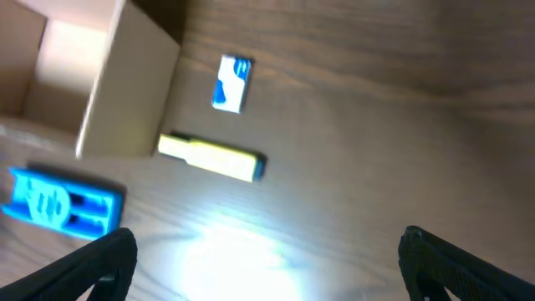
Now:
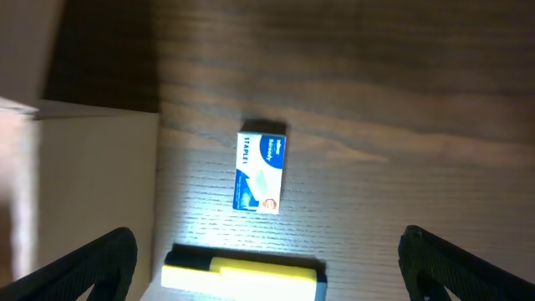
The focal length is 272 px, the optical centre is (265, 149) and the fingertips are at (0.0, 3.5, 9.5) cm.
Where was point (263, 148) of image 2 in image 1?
[235, 66]
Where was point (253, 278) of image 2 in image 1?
[215, 153]
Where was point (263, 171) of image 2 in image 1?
[233, 82]
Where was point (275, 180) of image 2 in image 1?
[239, 87]
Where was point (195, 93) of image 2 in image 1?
[204, 37]
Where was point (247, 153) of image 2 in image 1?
[225, 69]
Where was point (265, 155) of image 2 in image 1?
[236, 71]
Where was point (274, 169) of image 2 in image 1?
[240, 80]
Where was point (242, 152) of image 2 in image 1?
[222, 68]
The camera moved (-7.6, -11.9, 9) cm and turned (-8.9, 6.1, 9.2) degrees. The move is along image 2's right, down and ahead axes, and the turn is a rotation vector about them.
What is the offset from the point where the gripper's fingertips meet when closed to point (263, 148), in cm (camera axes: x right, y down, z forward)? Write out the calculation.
Same point in image 1: (235, 66)
Lens distortion: small
With the camera's turn undone = (235, 66) rotated by (8.9, -6.1, -9.2) degrees = (185, 24)
Shift in y = 24 - 148 = -124 px
Pixels from centre = 24 - 149 = -125 px
Depth = (focal length * move down - pixels from centre * move ahead) / shift = (272 * (-11.9) - (-125) * 9) / (-124) = (-3236.8 - (-1125)) / (-124) = -2111.8 / (-124) = 17.0 cm
Right of the camera = (x - centre x) * depth / focal length = (263 - 265) * 17.0 / 272 = -0.1 cm
Down from the camera = (y - centre y) * depth / focal length = (148 - 149) * 17.0 / 272 = -0.1 cm
From the fingertips = (right, down, depth) - fingertips = (-0.1, -0.1, 17.0) - (0.0, 3.5, 9.5) = (-0.1, -3.6, 7.5) cm
Between the fingers? no
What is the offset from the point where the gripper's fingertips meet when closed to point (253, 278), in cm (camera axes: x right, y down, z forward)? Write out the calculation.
Same point in image 1: (215, 153)
Lens distortion: small
With the camera's turn undone = (215, 153) rotated by (8.9, -6.1, -9.2) degrees = (182, 121)
Shift in y = 121 - 278 = -157 px
Pixels from centre = 121 - 149 = -28 px
Depth = (focal length * move down - pixels from centre * move ahead) / shift = (272 * (-11.9) - (-28) * 9) / (-157) = (-3236.8 - (-252)) / (-157) = -2984.8 / (-157) = 19.0 cm
Right of the camera = (x - centre x) * depth / focal length = (253 - 265) * 19.0 / 272 = -0.8 cm
Down from the camera = (y - centre y) * depth / focal length = (278 - 149) * 19.0 / 272 = 9.0 cm
From the fingertips = (right, down, depth) - fingertips = (-0.8, 9.0, 19.0) - (0.0, 3.5, 9.5) = (-0.8, 5.5, 9.5) cm
Between the fingers? no
